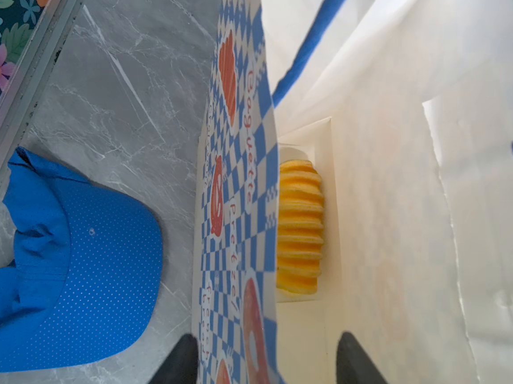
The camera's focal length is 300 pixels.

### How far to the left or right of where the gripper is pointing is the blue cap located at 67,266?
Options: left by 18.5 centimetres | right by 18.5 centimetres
left by 18.5 centimetres

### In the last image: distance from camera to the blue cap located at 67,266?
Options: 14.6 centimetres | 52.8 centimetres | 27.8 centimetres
27.8 centimetres

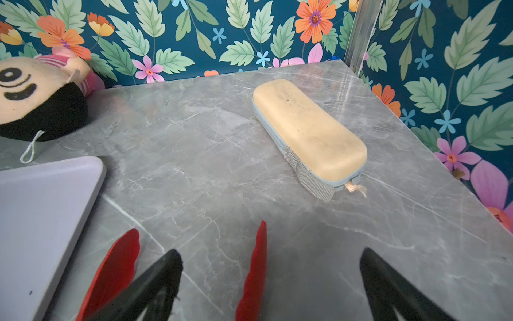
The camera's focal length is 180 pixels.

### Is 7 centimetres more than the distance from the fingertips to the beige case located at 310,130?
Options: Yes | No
No

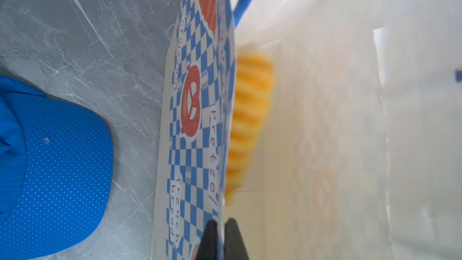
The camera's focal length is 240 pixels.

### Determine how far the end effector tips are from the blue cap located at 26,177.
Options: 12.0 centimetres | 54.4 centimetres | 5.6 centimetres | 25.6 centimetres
25.6 centimetres

